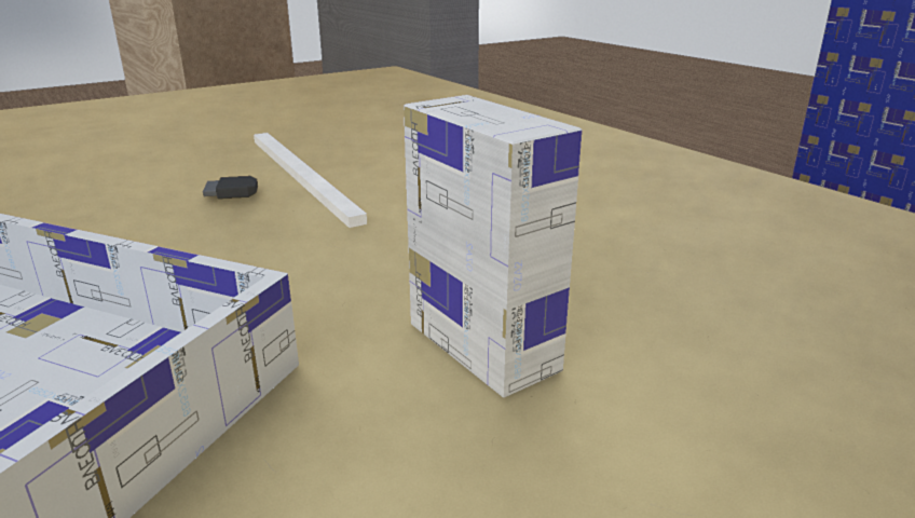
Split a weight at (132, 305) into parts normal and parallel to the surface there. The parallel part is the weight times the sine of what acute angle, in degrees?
90 deg

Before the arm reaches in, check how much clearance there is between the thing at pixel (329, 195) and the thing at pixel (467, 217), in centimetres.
15.1 centimetres

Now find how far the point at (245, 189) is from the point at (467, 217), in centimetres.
32.6 centimetres

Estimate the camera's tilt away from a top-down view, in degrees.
65 deg

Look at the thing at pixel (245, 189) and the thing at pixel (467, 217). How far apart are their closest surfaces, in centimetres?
26.1 centimetres

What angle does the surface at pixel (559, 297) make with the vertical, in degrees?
0 deg

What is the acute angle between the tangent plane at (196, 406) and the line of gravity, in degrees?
0 deg

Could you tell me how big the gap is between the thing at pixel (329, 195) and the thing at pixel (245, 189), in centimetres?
3.6 centimetres

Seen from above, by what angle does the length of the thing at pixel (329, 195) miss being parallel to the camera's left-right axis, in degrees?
60 deg

